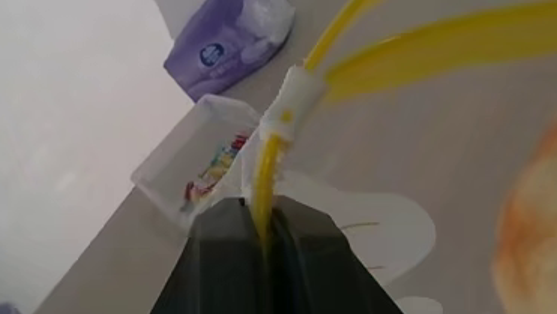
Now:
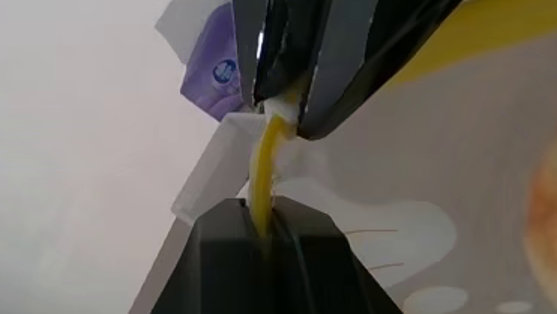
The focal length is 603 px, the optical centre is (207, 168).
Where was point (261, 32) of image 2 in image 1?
moved
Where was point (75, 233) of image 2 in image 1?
[28, 186]
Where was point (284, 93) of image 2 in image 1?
moved
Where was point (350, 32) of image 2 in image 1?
moved
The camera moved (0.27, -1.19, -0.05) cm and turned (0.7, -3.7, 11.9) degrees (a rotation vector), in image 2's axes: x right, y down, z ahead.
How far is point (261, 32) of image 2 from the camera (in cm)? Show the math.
Same point in image 1: it moved, so can't triangulate
Estimated depth ≈ 8.1 cm
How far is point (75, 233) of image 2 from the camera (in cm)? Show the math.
Same point in image 1: (28, 186)
Lens distortion: small
Without the rotation = (28, 186) rotated by (-0.7, 3.7, -11.9) degrees = (77, 225)
Disparity in y = 225 - 233 = -8 px, too small to triangulate
Estimated depth ≈ 86.3 cm
